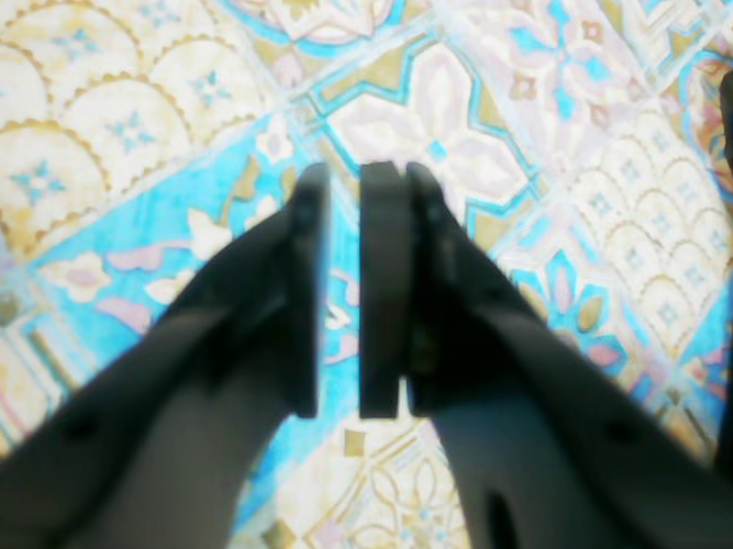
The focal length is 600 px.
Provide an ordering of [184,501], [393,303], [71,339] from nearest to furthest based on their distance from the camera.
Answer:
[184,501], [393,303], [71,339]

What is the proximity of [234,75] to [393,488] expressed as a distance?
0.14 m

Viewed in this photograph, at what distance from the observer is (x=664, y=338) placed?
0.26 meters

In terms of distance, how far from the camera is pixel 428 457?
19.6 cm

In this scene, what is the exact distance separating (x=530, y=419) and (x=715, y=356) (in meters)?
0.25

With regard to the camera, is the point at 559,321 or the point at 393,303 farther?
the point at 559,321

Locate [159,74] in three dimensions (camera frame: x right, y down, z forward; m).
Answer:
(-0.063, -0.061, 0.178)

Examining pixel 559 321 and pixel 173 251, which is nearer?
pixel 173 251

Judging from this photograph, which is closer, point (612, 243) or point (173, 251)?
point (173, 251)

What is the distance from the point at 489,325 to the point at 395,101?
6.06 inches

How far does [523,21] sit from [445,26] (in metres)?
0.04

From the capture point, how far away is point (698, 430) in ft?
0.85

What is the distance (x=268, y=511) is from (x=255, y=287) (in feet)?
0.35

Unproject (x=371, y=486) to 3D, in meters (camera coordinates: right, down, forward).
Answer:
(0.002, 0.064, 0.186)

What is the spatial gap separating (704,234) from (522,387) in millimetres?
262

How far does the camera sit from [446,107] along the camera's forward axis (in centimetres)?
22.7

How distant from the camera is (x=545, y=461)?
0.222 feet

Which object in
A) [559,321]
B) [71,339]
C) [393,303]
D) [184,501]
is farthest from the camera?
[559,321]

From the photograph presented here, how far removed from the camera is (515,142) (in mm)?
241

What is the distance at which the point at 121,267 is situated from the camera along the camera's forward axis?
164 millimetres

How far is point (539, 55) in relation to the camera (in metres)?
0.26

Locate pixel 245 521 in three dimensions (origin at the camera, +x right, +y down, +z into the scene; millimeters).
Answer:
(-33, 68, 168)

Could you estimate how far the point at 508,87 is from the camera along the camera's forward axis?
24.4 cm
